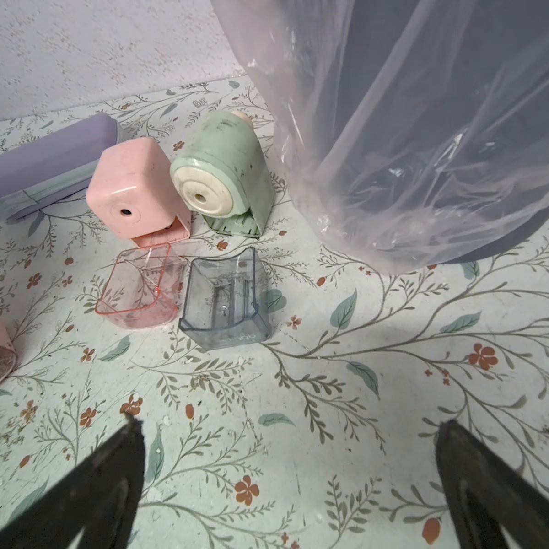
The gripper-frame move from the fingertips to the purple case seen at (45, 170) is 29.5 centimetres left, 2.4 centimetres up and 30.7 centimetres forward.
From the end effector fingertips to the pink pencil sharpener seen at (133, 199) it is 22.2 centimetres.
